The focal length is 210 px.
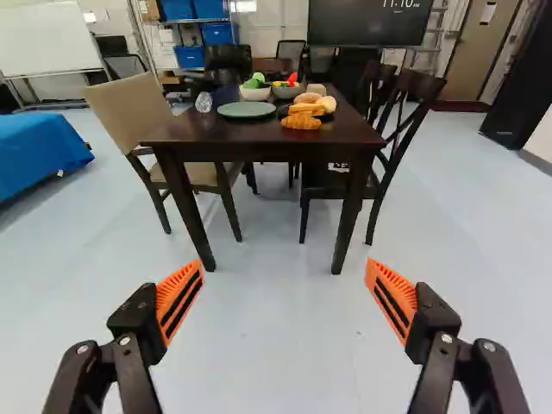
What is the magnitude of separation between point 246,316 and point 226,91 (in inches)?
49.55

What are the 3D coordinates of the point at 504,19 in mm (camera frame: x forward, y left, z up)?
(3407, -3967, 3562)

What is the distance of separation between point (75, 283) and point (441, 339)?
60.62 inches

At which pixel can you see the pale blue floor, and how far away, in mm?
(268, 345), 835 mm

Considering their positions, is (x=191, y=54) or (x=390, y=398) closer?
(x=390, y=398)

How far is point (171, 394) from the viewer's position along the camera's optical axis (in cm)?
72.2

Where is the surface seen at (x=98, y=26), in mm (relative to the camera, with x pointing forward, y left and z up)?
(3444, 3280, 3364)

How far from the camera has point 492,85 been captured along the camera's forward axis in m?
4.023

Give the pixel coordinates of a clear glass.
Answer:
(203,103)

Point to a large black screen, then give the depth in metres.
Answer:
(370,24), 2.984 metres

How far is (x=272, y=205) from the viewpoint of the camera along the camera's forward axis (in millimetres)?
1509

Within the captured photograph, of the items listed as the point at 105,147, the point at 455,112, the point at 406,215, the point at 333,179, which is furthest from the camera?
the point at 455,112

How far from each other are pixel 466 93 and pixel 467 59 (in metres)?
0.661

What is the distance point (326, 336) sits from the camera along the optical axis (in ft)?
2.818

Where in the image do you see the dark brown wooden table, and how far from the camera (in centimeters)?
(250, 134), 67.9 centimeters

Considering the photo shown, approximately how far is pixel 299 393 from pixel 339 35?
13.777ft

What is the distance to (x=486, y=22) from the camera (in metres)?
3.465

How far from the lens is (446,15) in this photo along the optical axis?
3.434 meters

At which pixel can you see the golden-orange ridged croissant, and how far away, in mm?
(299, 122), 702 mm

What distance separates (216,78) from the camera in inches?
115.84

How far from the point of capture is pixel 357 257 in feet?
3.788

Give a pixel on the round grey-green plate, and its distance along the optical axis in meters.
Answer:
(247, 109), 0.867 meters

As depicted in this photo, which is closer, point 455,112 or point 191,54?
point 191,54
